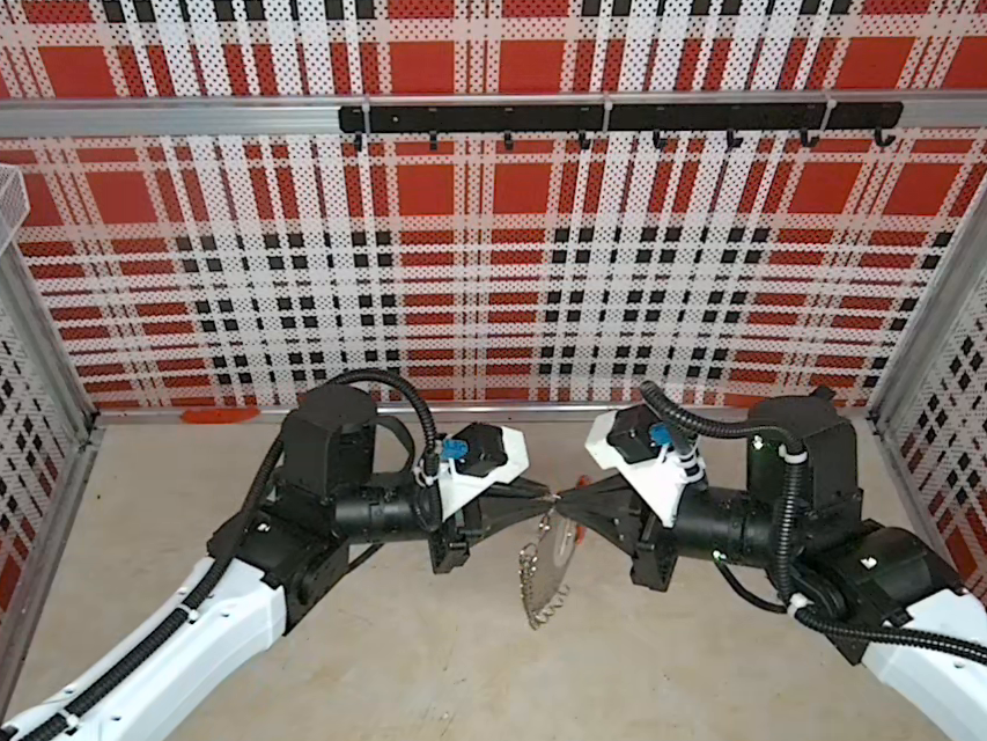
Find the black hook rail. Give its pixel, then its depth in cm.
(584, 120), 91.3 cm
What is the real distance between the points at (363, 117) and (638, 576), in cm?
57.7
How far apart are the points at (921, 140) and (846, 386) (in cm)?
37.7
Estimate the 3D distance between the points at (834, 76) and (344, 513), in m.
0.726
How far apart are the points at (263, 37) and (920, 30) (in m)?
0.678
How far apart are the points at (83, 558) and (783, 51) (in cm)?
101.4
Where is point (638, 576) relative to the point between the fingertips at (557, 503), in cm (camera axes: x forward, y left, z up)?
-5.1, -5.6, -5.6
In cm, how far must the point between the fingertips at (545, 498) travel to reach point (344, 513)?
17.5
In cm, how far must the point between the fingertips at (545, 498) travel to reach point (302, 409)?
22.6
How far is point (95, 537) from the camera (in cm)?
111.9
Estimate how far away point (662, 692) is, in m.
0.963
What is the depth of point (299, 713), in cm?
94.9
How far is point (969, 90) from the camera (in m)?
0.916
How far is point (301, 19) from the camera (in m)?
0.862
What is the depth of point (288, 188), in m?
1.022
